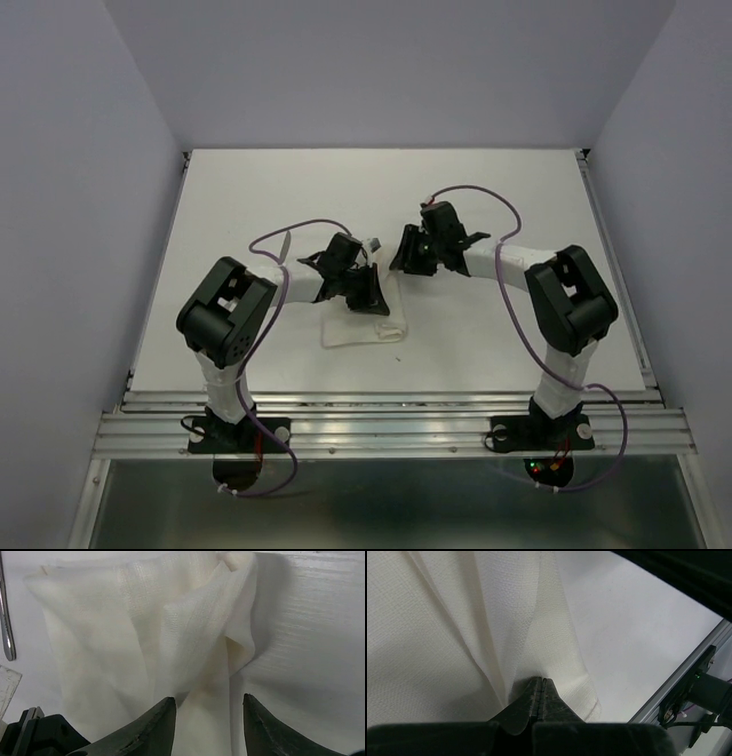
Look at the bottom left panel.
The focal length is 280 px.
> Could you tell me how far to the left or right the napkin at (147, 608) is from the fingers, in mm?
left: 36 mm
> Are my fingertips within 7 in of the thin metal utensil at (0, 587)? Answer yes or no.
no
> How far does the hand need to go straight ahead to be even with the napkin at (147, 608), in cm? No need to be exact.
5 cm
